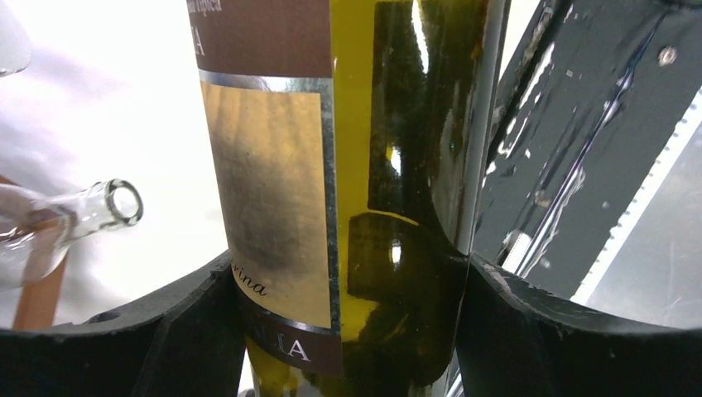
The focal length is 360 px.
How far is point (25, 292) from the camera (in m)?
0.228
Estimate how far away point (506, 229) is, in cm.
28.2
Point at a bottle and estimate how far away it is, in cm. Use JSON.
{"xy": [347, 83], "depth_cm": 6.4}
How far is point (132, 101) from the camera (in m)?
0.260
